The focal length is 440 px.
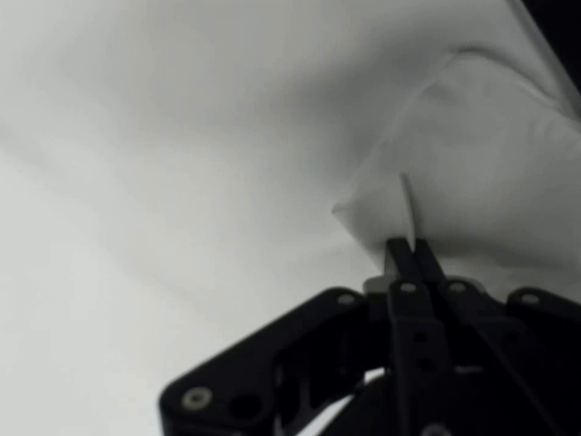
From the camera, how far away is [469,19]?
15.1 cm

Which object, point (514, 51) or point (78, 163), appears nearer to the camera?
point (514, 51)

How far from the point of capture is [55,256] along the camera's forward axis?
0.20 meters

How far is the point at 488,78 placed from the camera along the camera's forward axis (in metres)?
0.15

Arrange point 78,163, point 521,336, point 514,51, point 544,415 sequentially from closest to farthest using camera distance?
point 544,415, point 521,336, point 514,51, point 78,163

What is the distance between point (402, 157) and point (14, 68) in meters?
0.15

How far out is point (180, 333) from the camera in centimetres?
20.4

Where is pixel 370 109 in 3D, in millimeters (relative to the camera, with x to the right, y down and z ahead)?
(30, -41, 164)

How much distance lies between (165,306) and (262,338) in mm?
108

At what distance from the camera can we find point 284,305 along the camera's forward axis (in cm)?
19.3

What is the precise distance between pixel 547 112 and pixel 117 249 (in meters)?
0.18

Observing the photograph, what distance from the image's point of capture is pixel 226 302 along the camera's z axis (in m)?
0.20

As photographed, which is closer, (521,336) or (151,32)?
(521,336)

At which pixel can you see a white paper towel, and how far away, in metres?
(521,163), 0.158 metres

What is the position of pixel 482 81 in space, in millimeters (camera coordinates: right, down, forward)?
(69, -49, 155)

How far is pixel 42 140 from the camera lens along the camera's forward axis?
185 millimetres

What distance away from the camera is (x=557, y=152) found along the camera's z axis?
0.508 feet

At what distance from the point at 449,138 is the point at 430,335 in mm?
90
